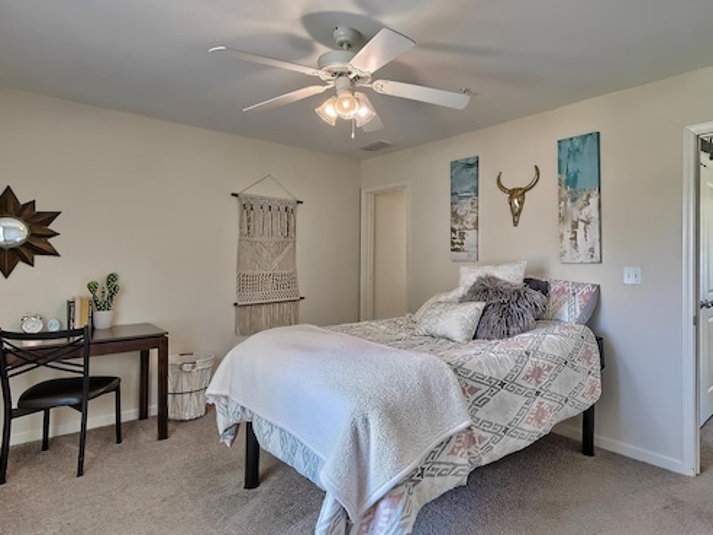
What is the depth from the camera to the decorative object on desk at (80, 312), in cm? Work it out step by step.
Edge pixels: (79, 296), (79, 328)
Actual size parallel to the image plane: about 23.1 cm
Size in pixels = 328 - 296 = 32 px
Focal length: about 450 px
Depth = focal length * actual size / size in pixels = 450 * 23.1 / 32 = 324.8 cm
